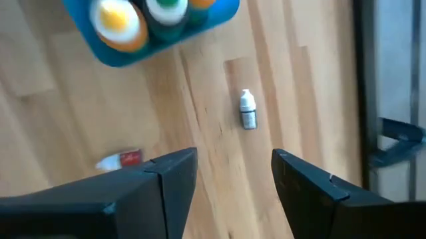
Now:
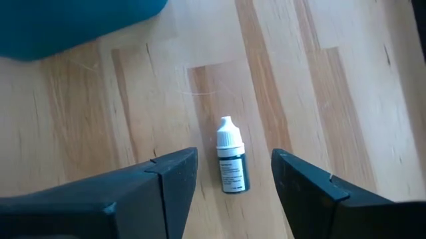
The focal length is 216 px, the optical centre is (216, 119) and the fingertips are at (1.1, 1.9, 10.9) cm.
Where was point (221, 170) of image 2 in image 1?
[242, 118]
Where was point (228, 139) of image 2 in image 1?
[246, 102]
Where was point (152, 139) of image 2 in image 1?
[204, 102]
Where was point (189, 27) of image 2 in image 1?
[224, 35]
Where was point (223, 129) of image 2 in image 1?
[244, 96]
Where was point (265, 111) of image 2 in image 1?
[265, 86]
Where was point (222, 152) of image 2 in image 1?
[243, 109]
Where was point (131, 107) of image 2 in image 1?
[192, 85]
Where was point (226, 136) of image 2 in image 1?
[245, 100]
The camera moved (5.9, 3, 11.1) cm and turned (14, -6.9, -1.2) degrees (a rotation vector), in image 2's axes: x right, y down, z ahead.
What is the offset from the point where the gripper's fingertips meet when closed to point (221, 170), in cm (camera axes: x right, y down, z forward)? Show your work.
Same point in image 1: (242, 118)
Lens distortion: small
With the camera's turn undone = (242, 118) rotated by (-14, 6.9, 1.2) degrees = (270, 173)
Disparity in x = 270 - 221 = 49 px
Pixels from centre = 270 - 216 = 54 px
Depth = (focal length * move right - pixels from centre * move ahead) / disparity = (216 * 5.9 - 54 * 11.1) / 49 = (1274.4 - 599.4) / 49 = 675 / 49 = 13.8 cm
Right of the camera = (x - centre x) * depth / focal length = (221 - 216) * 13.8 / 216 = 0.3 cm
Down from the camera = (y - centre y) * depth / focal length = (170 - 119) * 13.8 / 216 = 3.3 cm
From the fingertips = (right, down, depth) - fingertips = (0.3, 3.3, 13.8) - (1.1, 1.9, 10.9) = (-0.8, 1.4, 2.9) cm
Is that point where the fingertips would close? no
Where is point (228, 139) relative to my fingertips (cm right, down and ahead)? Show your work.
Same point in image 1: (246, 102)
Lens distortion: small
With the camera's turn undone = (246, 102) rotated by (-14, 6.9, 1.2) degrees = (274, 156)
Disparity in x = 274 - 228 = 46 px
Pixels from centre = 274 - 216 = 58 px
Depth = (focal length * move right - pixels from centre * move ahead) / disparity = (216 * 5.9 - 58 * 11.1) / 46 = (1274.4 - 643.8) / 46 = 630.6 / 46 = 13.7 cm
Right of the camera = (x - centre x) * depth / focal length = (228 - 216) * 13.7 / 216 = 0.8 cm
Down from the camera = (y - centre y) * depth / focal length = (139 - 119) * 13.7 / 216 = 1.3 cm
From the fingertips = (right, down, depth) - fingertips = (0.8, 1.3, 13.7) - (1.1, 1.9, 10.9) = (-0.3, -0.6, 2.8) cm
Is that point where the fingertips would close? no
